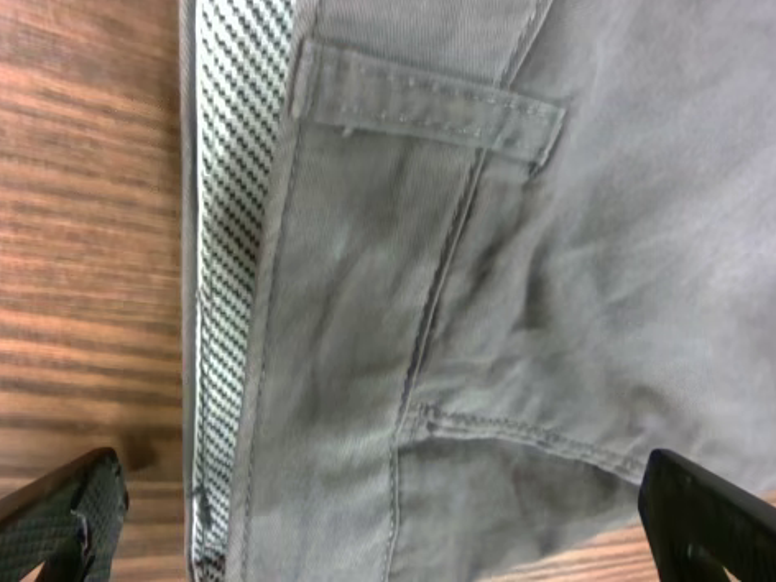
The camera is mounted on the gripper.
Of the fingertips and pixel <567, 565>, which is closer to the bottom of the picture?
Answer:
Pixel <567, 565> is nearer the bottom of the picture than the fingertips.
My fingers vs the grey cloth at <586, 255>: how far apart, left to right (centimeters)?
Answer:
Roughly 4.8 centimeters right for the grey cloth at <586, 255>.
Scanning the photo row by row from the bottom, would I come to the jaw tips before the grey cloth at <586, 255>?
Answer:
Yes.
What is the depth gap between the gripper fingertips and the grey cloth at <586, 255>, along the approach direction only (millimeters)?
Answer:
Looks like 46 millimeters.
